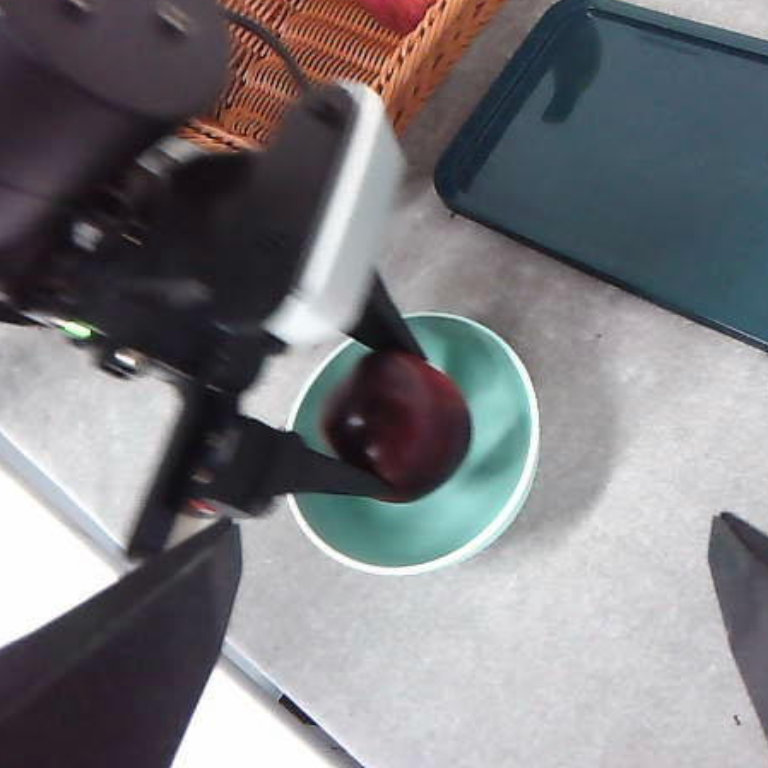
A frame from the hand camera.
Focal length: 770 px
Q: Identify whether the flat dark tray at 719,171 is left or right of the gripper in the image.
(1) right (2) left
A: 1
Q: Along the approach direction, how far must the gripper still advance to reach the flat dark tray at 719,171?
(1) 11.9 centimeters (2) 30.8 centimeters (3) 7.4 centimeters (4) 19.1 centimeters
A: 2
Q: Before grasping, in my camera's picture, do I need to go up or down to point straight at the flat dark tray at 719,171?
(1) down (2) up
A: 2
